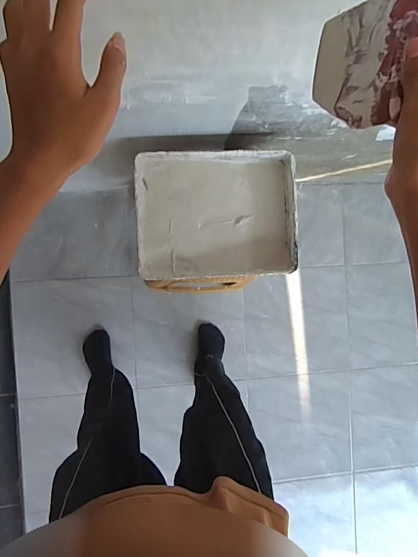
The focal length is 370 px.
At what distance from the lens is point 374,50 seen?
1.010 feet

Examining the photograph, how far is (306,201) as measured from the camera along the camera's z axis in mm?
1362

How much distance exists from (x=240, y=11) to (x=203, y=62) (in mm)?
112

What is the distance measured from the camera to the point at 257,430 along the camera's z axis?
132.9 cm

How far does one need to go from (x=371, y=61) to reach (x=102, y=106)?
0.227m

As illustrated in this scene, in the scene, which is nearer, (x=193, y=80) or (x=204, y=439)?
(x=193, y=80)

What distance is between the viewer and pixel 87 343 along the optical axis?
125.3 centimetres

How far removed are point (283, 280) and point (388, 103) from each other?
1.043 m

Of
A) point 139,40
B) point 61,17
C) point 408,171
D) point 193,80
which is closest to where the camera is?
point 61,17

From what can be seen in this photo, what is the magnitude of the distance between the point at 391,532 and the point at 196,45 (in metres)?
1.639

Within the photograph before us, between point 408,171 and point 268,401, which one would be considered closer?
point 408,171

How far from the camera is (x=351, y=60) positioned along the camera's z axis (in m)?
0.317

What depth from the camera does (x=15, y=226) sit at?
0.273 metres

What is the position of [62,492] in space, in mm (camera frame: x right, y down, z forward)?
(-257, 375, 644)

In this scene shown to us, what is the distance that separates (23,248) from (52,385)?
469mm

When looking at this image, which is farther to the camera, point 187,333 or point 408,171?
point 187,333

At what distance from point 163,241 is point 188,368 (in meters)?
0.614

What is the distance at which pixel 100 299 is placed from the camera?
127.1 cm

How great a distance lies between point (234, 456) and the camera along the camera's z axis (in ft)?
2.165

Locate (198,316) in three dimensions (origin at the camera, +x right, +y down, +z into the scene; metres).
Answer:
(-0.038, 0.135, 1.309)

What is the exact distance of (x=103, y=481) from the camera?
0.642 metres

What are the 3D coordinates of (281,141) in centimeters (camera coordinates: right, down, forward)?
(17.8, -33.8, 91.0)

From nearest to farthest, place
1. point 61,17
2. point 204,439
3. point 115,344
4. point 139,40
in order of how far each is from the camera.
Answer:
1. point 61,17
2. point 139,40
3. point 204,439
4. point 115,344
